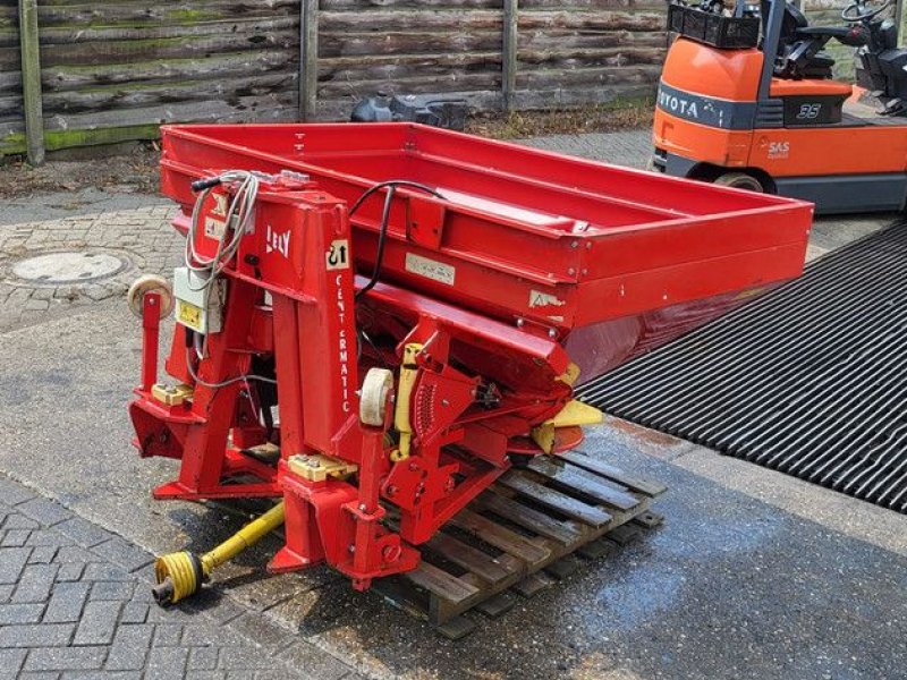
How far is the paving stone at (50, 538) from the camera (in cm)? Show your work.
Opposite edges: (29, 541), (72, 543)
Physical span ≈ 16.1 cm
Apparent span = √((72 - 29)² + (543 - 541)²) = 43 px
Focal length ≈ 1180 px
Depth = focal length · physical span / apparent span = 1180 · 16.1 / 43 = 441.8 cm
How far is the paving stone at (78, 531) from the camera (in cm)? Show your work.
Opposite edges: (53, 527), (111, 538)
Physical span ≈ 22.5 cm
Apparent span = √((111 - 53)² + (538 - 527)²) = 59 px
Depth = focal length · physical span / apparent span = 1180 · 22.5 / 59 = 450.0 cm
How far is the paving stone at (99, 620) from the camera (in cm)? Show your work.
Opposite edges: (72, 644), (119, 602)
Physical span ≈ 20.8 cm
Apparent span = √((119 - 72)² + (644 - 602)²) = 63 px
Depth = focal length · physical span / apparent span = 1180 · 20.8 / 63 = 389.6 cm
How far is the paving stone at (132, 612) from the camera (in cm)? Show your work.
Opposite edges: (122, 612), (148, 612)
Physical span ≈ 8.8 cm
Apparent span = 148 - 122 = 26 px
Depth = focal length · physical span / apparent span = 1180 · 8.8 / 26 = 399.4 cm
